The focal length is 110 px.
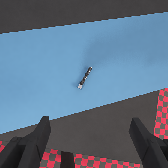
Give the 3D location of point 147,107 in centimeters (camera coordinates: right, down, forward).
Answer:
(15.4, 5.6, 27.1)

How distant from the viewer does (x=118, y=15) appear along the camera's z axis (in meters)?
0.288

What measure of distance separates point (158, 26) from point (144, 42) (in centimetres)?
6.8

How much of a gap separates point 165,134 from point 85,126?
1.131 meters

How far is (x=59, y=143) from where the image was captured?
9.08 inches

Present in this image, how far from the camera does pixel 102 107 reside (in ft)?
0.831

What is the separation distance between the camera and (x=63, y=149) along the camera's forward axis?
0.231 metres

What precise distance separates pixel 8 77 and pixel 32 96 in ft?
0.206

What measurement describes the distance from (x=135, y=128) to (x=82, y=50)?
199mm

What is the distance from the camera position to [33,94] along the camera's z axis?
0.233m

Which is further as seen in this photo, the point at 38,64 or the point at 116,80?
the point at 116,80

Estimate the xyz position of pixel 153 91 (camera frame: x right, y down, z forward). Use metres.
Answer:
(0.172, 0.018, 0.278)

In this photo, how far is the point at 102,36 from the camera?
10.78 inches

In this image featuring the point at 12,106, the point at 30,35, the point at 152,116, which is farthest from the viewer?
the point at 152,116

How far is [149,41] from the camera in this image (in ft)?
0.963

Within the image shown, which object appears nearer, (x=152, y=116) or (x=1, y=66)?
(x=1, y=66)

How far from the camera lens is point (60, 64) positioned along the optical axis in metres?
0.250
